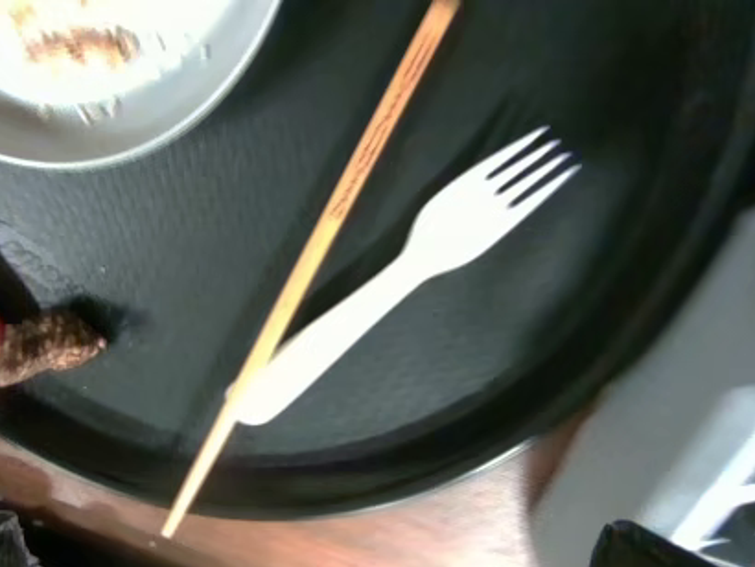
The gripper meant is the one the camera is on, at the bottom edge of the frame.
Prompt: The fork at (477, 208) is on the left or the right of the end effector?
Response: The fork at (477, 208)? right.

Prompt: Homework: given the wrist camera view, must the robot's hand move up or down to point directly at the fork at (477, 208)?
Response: Move the hand up.

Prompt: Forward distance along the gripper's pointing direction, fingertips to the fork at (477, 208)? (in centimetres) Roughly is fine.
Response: The fork at (477, 208) is 13 centimetres ahead.

